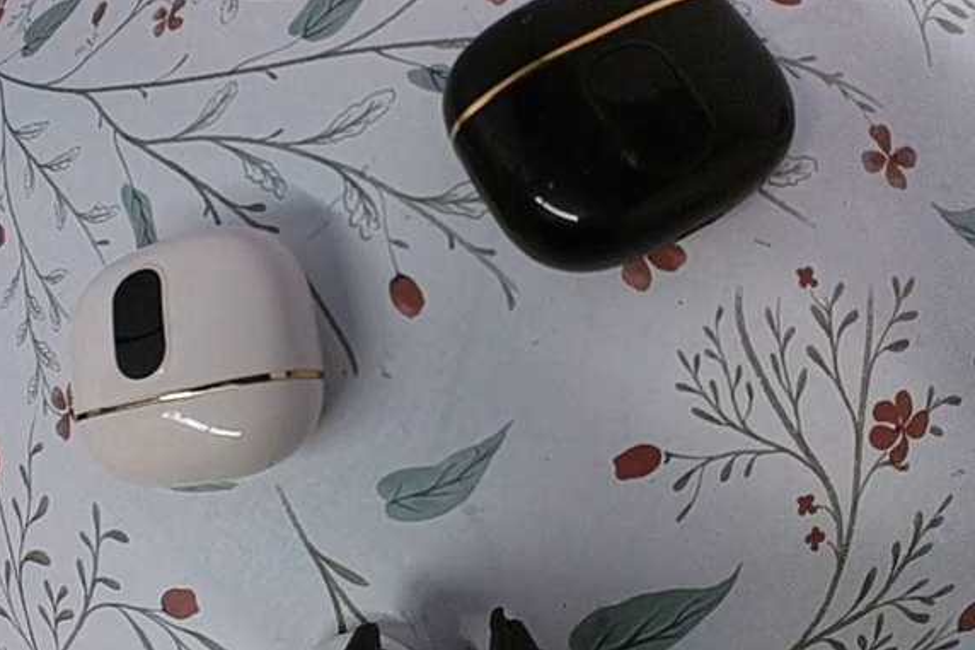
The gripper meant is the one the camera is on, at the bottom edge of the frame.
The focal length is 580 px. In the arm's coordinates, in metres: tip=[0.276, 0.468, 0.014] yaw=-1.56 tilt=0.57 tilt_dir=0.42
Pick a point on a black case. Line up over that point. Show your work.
Black case: pixel (621, 108)
Going straight down, the gripper lands at: (445, 635)
Gap right in the picture ≈ 0.033 m
Gap up in the picture ≈ 0.084 m
Picture right, in the arm's axes = (cos(yaw), sin(yaw)) = (cos(-1.56), sin(-1.56)) = (0.011, -1.000)
Picture up, in the arm's axes = (-sin(yaw), cos(yaw)) = (1.000, 0.011)
Move = gap right × picture right + gap up × picture up = 0.033 × (0.011, -1.000) + 0.084 × (1.000, 0.011) = (0.084, -0.032) m
Target = tip + move = (0.276, 0.468) + (0.084, -0.032) = (0.360, 0.436) m
Length of the move = √(0.084² + (-0.032)²) = 0.090 m
Lined up already (within 0.02 m)? 0.090 ≥ 0.02, so no
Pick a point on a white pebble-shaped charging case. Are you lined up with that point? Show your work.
White pebble-shaped charging case: pixel (196, 335)
Going straight down, the gripper lands at: (445, 635)
Gap right in the picture ≈ -0.033 m
Gap up in the picture ≈ 0.054 m
Picture right, in the arm's axes = (cos(yaw), sin(yaw)) = (cos(-1.56), sin(-1.56)) = (0.011, -1.000)
Picture up, in the arm's axes = (-sin(yaw), cos(yaw)) = (1.000, 0.011)
Move = gap right × picture right + gap up × picture up = -0.033 × (0.011, -1.000) + 0.054 × (1.000, 0.011) = (0.054, 0.034) m
Target = tip + move = (0.276, 0.468) + (0.054, 0.034) = (0.330, 0.502) m
Length of the move = √(0.054² + 0.034²) = 0.064 m
Lined up (within 0.02 m)? 0.064 ≥ 0.02, so no
